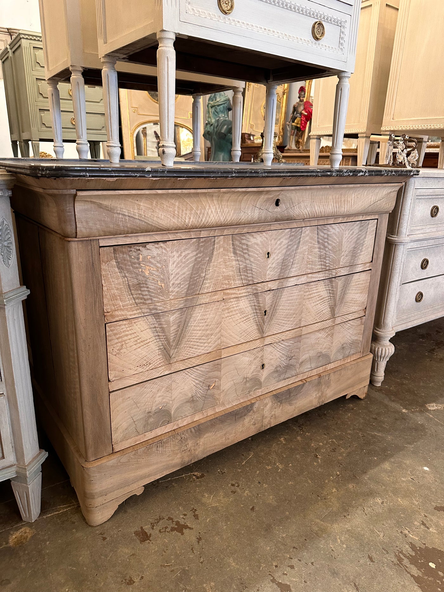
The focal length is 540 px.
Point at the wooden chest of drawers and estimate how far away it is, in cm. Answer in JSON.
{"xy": [193, 308], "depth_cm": 163.4}
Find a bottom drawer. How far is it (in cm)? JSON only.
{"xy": [225, 382], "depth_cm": 179.5}
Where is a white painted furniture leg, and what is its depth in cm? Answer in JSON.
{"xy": [167, 94], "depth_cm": 155.7}
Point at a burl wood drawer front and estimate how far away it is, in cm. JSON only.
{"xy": [225, 262], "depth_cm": 166.8}
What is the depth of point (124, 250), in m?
1.46
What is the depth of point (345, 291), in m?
2.07
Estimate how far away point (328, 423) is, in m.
2.14
